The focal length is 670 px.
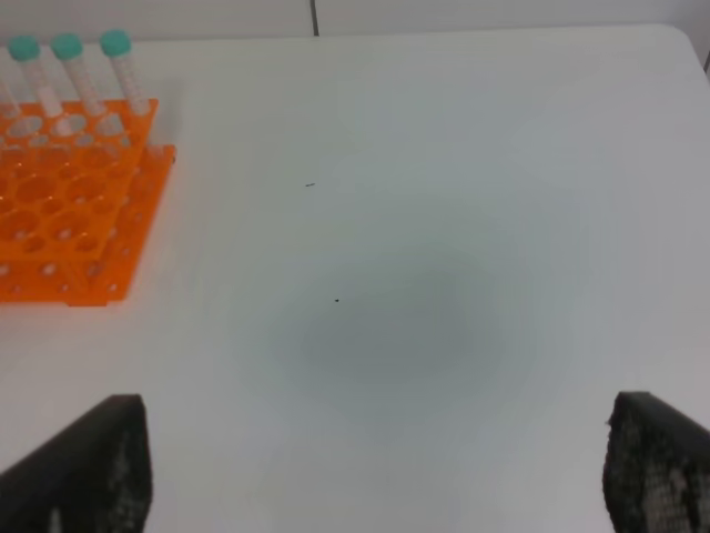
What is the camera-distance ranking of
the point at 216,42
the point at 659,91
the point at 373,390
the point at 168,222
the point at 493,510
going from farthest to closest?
1. the point at 216,42
2. the point at 659,91
3. the point at 168,222
4. the point at 373,390
5. the point at 493,510

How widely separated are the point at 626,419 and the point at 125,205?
462 millimetres

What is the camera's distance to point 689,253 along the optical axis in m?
0.490

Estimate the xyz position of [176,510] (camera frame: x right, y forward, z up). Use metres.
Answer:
(-0.101, 0.382, -0.136)

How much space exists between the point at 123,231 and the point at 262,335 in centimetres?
14.0

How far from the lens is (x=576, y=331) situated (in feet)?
1.477

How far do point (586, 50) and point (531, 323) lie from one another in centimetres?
33.7

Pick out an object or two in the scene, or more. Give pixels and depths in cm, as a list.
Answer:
- rack [66,211]: 47.1 cm

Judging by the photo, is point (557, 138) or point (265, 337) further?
point (557, 138)

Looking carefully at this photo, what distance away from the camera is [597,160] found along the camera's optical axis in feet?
1.830

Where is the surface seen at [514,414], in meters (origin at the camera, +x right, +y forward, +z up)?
(0.095, 0.413, -0.089)

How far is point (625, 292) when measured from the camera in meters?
0.470

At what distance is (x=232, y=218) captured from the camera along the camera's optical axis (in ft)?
1.737

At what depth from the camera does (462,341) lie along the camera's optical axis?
44.8 centimetres

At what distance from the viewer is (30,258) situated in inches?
17.41

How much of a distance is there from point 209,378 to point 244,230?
0.131 meters

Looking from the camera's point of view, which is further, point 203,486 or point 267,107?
point 267,107

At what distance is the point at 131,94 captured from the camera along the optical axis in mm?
516
